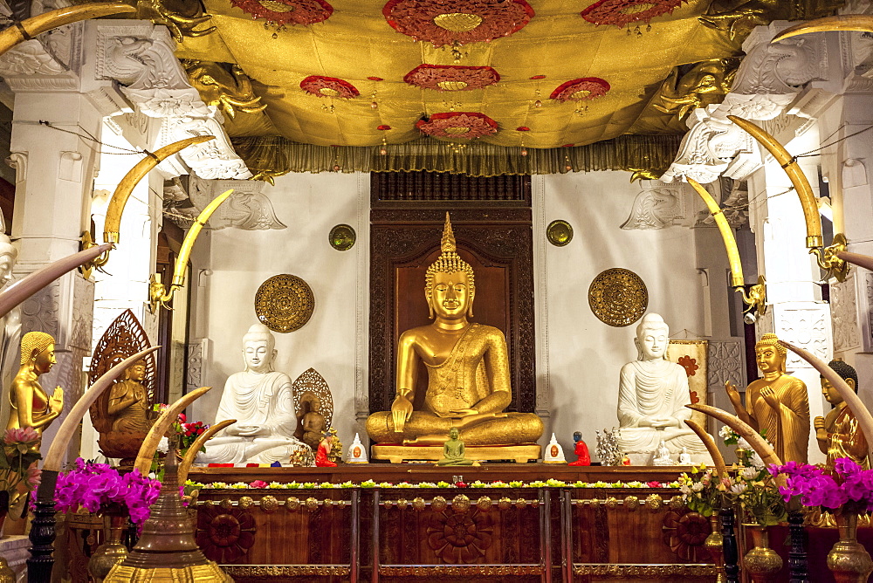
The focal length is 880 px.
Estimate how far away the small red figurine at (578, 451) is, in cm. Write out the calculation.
Opposite edges: (580, 440), (580, 466)
Physical span ~ 19.0 cm
Apparent span = 466 - 440 = 26 px
Distance = focal length * physical span / apparent span = 880 * 19.0 / 26 = 643.1 cm
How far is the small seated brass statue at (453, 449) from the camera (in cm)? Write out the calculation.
Opposite edges: (455, 427), (455, 465)
Physical span ~ 25.5 cm
Apparent span = 465 - 427 = 38 px
Distance = focal length * physical span / apparent span = 880 * 25.5 / 38 = 590.5 cm
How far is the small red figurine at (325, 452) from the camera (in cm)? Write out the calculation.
Opposite edges: (325, 437), (325, 467)
Physical span ~ 20.6 cm
Apparent span = 467 - 437 = 30 px
Distance = focal length * physical span / apparent span = 880 * 20.6 / 30 = 604.3 cm
